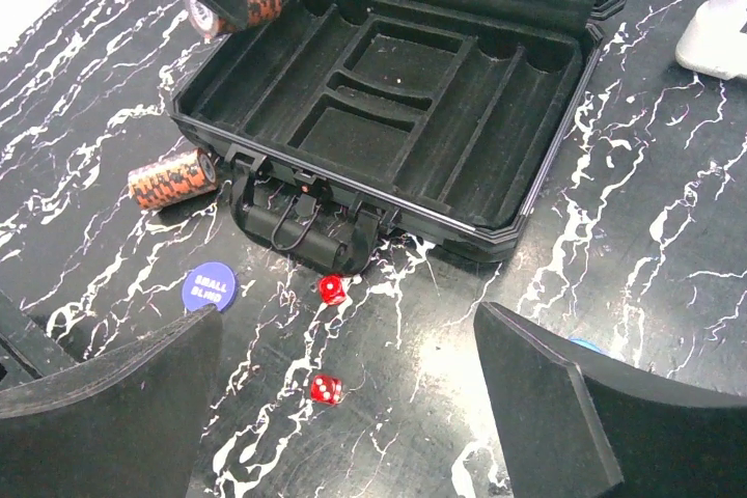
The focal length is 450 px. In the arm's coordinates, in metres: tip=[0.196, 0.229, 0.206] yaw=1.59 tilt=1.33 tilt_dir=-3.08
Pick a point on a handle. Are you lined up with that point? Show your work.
Handle: pixel (340, 256)
Where the gripper would land if it went straight down: (393, 395)
Error right in the image: about -0.033 m
Error up in the image: about 0.102 m
Image right, in the arm's axes = (cos(yaw), sin(yaw)) = (cos(1.59), sin(1.59)) = (-0.019, 1.000)
Image up, in the arm's axes = (-sin(yaw), cos(yaw)) = (-1.000, -0.019)
Move = error right * image right + error up * image up = -0.033 * (-0.019, 1.000) + 0.102 * (-1.000, -0.019) = (-0.101, -0.035) m
Target = tip + move = (0.196, 0.229) + (-0.101, -0.035) = (0.095, 0.194) m
Length of the move = sqrt((-0.101)^2 + (-0.035)^2) = 0.107 m
Lined up (within 0.02 m)? 0.107 >= 0.02, so no
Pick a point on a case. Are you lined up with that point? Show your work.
Case: pixel (392, 104)
Where the gripper would land if it went straight down: (393, 395)
Error right in the image: about 0.014 m
Error up in the image: about 0.256 m
Image right, in the arm's axes = (cos(yaw), sin(yaw)) = (cos(1.59), sin(1.59)) = (-0.019, 1.000)
Image up, in the arm's axes = (-sin(yaw), cos(yaw)) = (-1.000, -0.019)
Move = error right * image right + error up * image up = 0.014 * (-0.019, 1.000) + 0.256 * (-1.000, -0.019) = (-0.256, 0.009) m
Target = tip + move = (0.196, 0.229) + (-0.256, 0.009) = (-0.060, 0.238) m
Length of the move = sqrt((-0.256)^2 + 0.009^2) = 0.256 m
Lined up (within 0.02 m)? 0.256 >= 0.02, so no
